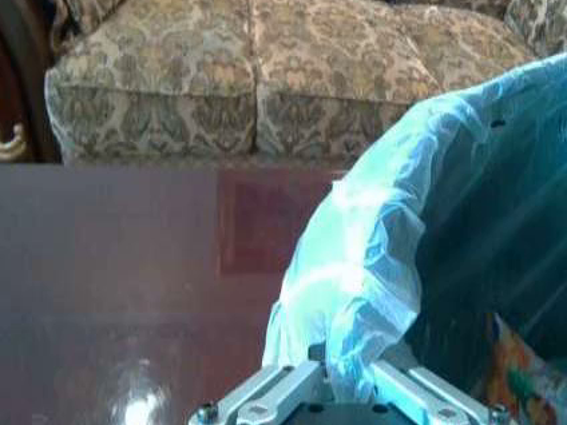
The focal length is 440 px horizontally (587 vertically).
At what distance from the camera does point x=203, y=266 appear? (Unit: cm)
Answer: 65.6 cm
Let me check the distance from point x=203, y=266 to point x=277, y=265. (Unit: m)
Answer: 0.109 m
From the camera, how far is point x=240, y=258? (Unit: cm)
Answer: 67.2 cm
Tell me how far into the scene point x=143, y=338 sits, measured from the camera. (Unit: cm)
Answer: 57.1 cm
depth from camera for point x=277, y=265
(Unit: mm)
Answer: 669 mm
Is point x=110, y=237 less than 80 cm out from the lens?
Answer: yes
